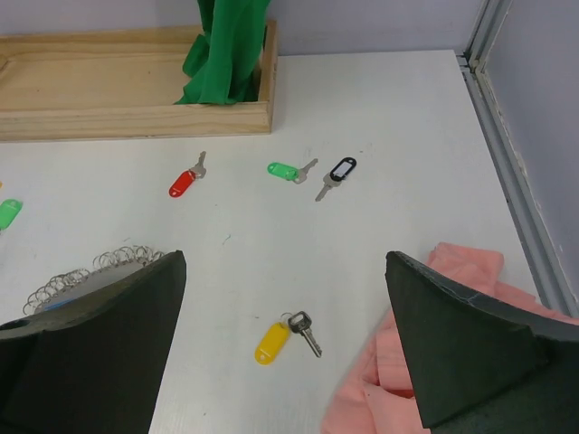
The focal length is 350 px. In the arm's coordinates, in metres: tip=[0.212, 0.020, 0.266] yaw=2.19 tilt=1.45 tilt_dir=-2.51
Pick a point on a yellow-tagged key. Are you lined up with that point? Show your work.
Yellow-tagged key: pixel (278, 334)
Where the gripper would land if lowered straight down: (306, 366)
Offset right in the picture ≈ -0.031 m
Offset up in the picture ≈ 0.033 m
Picture right, in the arm's axes = (cos(yaw), sin(yaw)) = (cos(2.19), sin(2.19)) = (-0.580, 0.814)
Picture up, in the arm's axes = (-sin(yaw), cos(yaw)) = (-0.814, -0.580)
Move = offset right × picture right + offset up × picture up = -0.031 × (-0.580, 0.814) + 0.033 × (-0.814, -0.580) = (-0.009, -0.044) m
Target = tip + move = (0.212, 0.020) + (-0.009, -0.044) = (0.203, -0.024) m
Distance to move = √((-0.009)² + (-0.044)²) = 0.045 m
Lined up (within 0.02 m)? 0.045 ≥ 0.02, so no
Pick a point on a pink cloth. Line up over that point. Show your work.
Pink cloth: pixel (374, 402)
Where the gripper would land if lowered straight down: (306, 366)
Offset right in the picture ≈ 0.060 m
Offset up in the picture ≈ -0.039 m
Picture right, in the arm's axes = (cos(yaw), sin(yaw)) = (cos(2.19), sin(2.19)) = (-0.580, 0.814)
Picture up, in the arm's axes = (-sin(yaw), cos(yaw)) = (-0.814, -0.580)
Move = offset right × picture right + offset up × picture up = 0.060 × (-0.580, 0.814) + (-0.039) × (-0.814, -0.580) = (-0.003, 0.071) m
Target = tip + move = (0.212, 0.020) + (-0.003, 0.071) = (0.209, 0.091) m
Distance to move = √((-0.003)² + 0.071²) = 0.071 m
Lined up already (within 0.02 m)? 0.071 ≥ 0.02, so no
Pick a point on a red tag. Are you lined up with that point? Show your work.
Red tag: pixel (185, 178)
Where the gripper would land if lowered straight down: (306, 366)
Offset right in the picture ≈ -0.168 m
Offset up in the picture ≈ 0.255 m
Picture right, in the arm's axes = (cos(yaw), sin(yaw)) = (cos(2.19), sin(2.19)) = (-0.580, 0.814)
Picture up, in the arm's axes = (-sin(yaw), cos(yaw)) = (-0.814, -0.580)
Move = offset right × picture right + offset up × picture up = -0.168 × (-0.580, 0.814) + 0.255 × (-0.814, -0.580) = (-0.110, -0.285) m
Target = tip + move = (0.212, 0.020) + (-0.110, -0.285) = (0.102, -0.265) m
Distance to move = √((-0.110)² + (-0.285)²) = 0.305 m
Lined up (within 0.02 m)? 0.305 ≥ 0.02, so no
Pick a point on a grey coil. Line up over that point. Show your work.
Grey coil: pixel (143, 255)
Where the gripper would land if lowered straight down: (306, 366)
Offset right in the picture ≈ -0.206 m
Offset up in the picture ≈ 0.136 m
Picture right, in the arm's axes = (cos(yaw), sin(yaw)) = (cos(2.19), sin(2.19)) = (-0.580, 0.814)
Picture up, in the arm's axes = (-sin(yaw), cos(yaw)) = (-0.814, -0.580)
Move = offset right × picture right + offset up × picture up = -0.206 × (-0.580, 0.814) + 0.136 × (-0.814, -0.580) = (0.009, -0.247) m
Target = tip + move = (0.212, 0.020) + (0.009, -0.247) = (0.221, -0.227) m
Distance to move = √(0.009² + (-0.247)²) = 0.247 m
Lined up already (within 0.02 m)? 0.247 ≥ 0.02, so no
